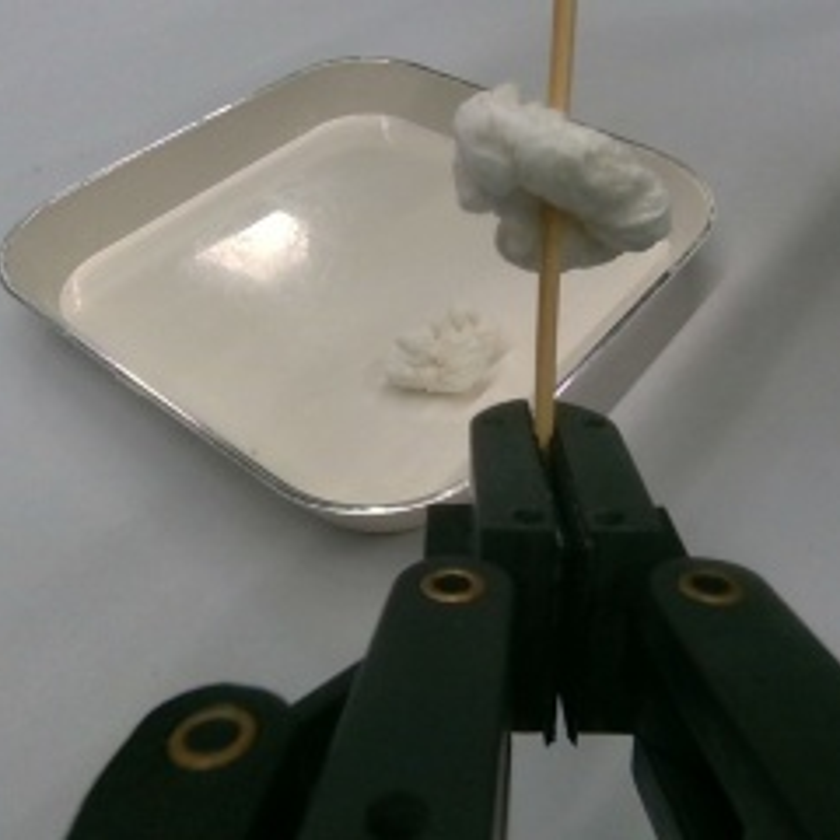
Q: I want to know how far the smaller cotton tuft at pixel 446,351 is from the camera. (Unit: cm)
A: 18.6cm
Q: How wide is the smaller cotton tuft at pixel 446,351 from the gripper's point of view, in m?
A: 0.021m
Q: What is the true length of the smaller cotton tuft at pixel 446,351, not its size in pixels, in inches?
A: 1.2in
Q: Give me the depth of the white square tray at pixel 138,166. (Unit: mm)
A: 221mm
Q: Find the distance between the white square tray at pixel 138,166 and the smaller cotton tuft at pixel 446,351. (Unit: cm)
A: 11.3cm
